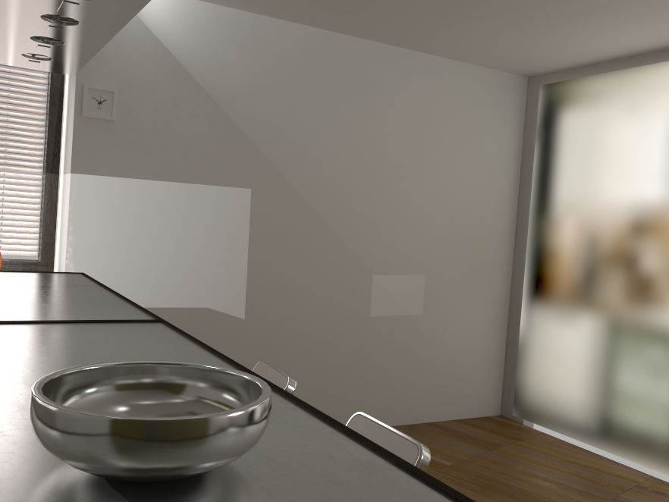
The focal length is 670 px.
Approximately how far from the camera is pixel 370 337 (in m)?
4.84

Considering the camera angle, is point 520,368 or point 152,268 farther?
point 520,368

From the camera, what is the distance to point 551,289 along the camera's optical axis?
16.7 ft

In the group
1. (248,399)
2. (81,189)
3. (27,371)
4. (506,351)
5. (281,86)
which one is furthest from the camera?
(506,351)

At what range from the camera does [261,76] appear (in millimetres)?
4281

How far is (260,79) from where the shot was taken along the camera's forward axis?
4278mm

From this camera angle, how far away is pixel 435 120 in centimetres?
499

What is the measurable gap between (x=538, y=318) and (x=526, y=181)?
1097 millimetres

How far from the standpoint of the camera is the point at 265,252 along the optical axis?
438cm

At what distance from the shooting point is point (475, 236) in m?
5.26

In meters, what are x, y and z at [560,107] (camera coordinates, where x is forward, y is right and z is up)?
(5.09, 1.71, 1.08)

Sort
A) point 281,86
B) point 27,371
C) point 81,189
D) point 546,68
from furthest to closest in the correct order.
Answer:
point 546,68, point 281,86, point 81,189, point 27,371

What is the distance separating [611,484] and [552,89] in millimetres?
2857

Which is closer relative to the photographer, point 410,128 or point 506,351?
point 410,128

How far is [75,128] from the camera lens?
3.75 metres

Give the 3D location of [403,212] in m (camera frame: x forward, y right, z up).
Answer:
(4.91, 0.51, 0.28)

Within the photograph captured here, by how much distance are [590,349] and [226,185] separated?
277cm

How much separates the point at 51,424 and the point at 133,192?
3.32 m

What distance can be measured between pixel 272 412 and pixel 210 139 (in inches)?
126

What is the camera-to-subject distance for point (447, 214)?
201 inches

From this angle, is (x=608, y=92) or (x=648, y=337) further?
(x=608, y=92)

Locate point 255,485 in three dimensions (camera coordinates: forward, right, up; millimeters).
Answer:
(855, -100, -298)

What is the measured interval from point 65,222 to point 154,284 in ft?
2.03
